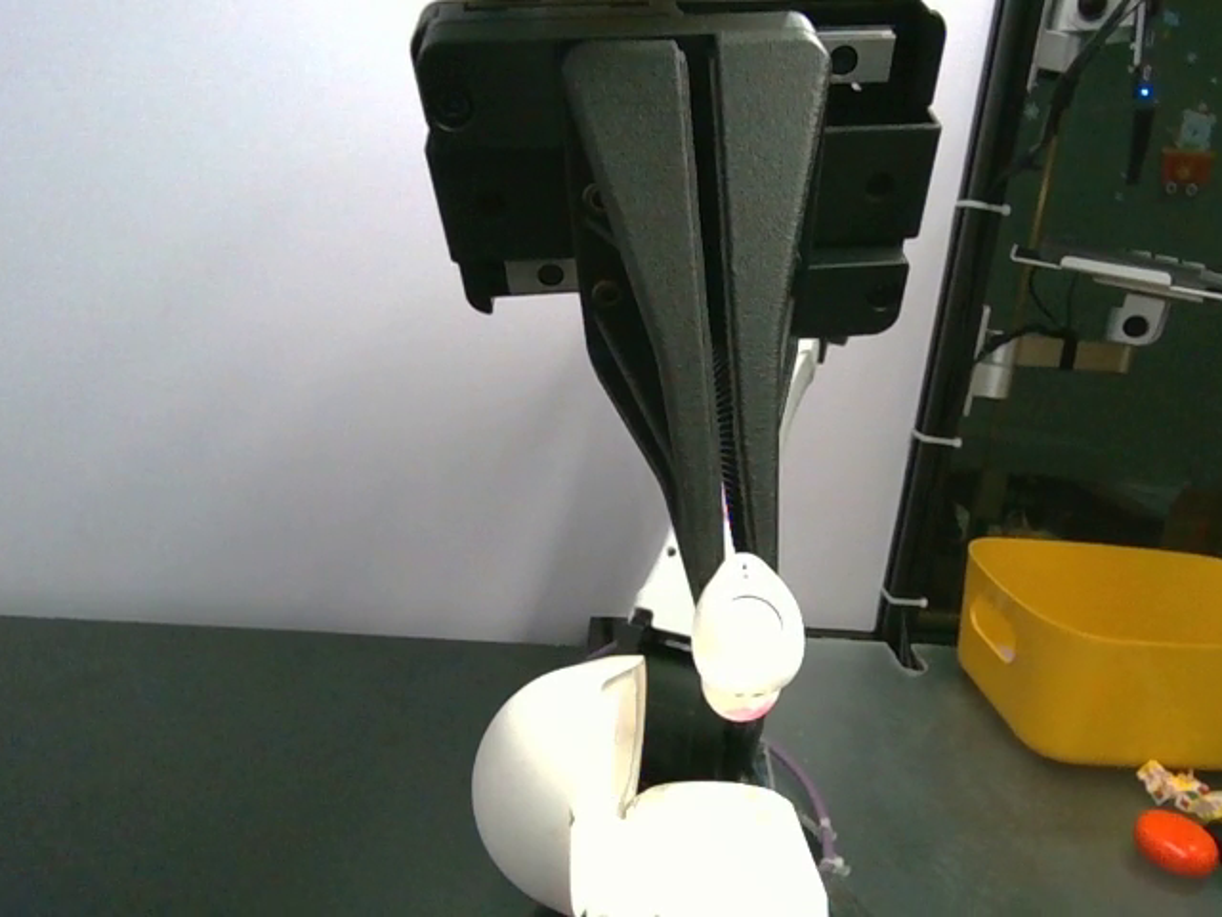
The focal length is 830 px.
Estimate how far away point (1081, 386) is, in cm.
284.9
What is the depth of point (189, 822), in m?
0.48
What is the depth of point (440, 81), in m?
0.14
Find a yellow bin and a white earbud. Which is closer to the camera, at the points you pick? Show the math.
Yellow bin: at (1125, 663), depth ≈ 60.1 cm
White earbud: at (747, 640), depth ≈ 11.3 cm
Compare the depths: 11.3 < 60.1
Answer: white earbud
